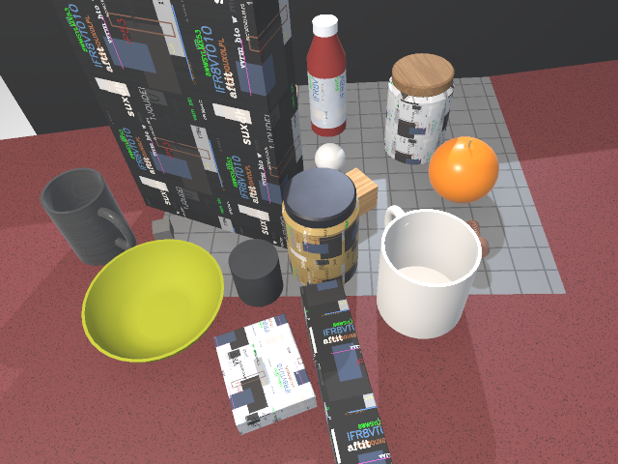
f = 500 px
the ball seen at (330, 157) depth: 62.9 centimeters
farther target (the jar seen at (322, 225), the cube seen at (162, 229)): the cube
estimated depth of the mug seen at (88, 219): 52.9 centimeters
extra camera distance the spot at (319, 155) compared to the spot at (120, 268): 9.5 centimeters
